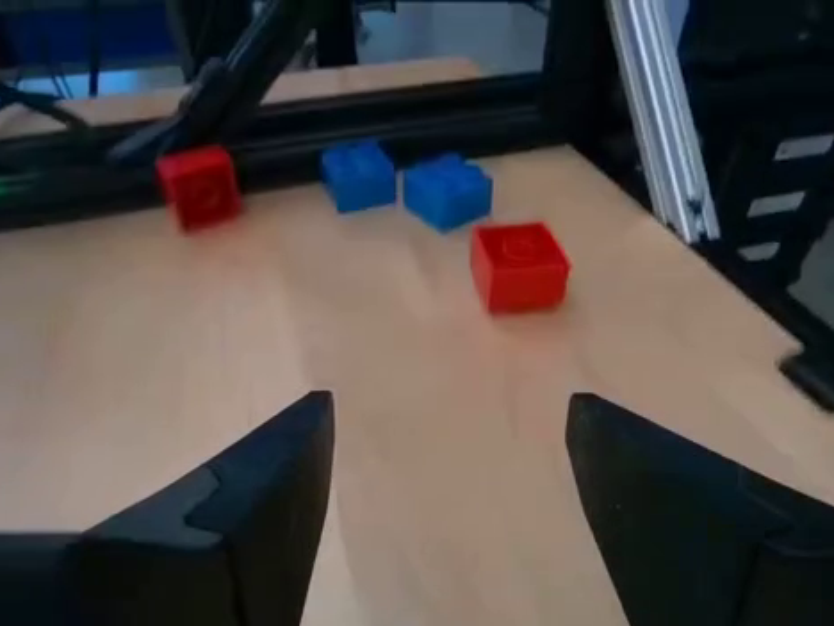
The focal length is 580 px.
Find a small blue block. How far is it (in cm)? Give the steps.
Position in the image: (360, 177)
Endpoints: (325, 182), (394, 169)
Span in the image = √((394 − 325)² + (182 − 169)²) = 70 px
Actual span ≈ 3.5 cm
Depth = focal length × actual span / span in the image = 580 × 3.5 / 70 = 29.0 cm
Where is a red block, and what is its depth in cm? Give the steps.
Position in the image: (519, 259)
Endpoints: (518, 225), (523, 311)
Span in the image = √((523 − 518)² + (311 − 225)²) = 86 px
Actual span ≈ 3.6 cm
Depth = focal length × actual span / span in the image = 580 × 3.6 / 86 = 24.3 cm
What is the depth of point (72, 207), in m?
0.289
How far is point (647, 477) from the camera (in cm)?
7.8
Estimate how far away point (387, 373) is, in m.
0.211
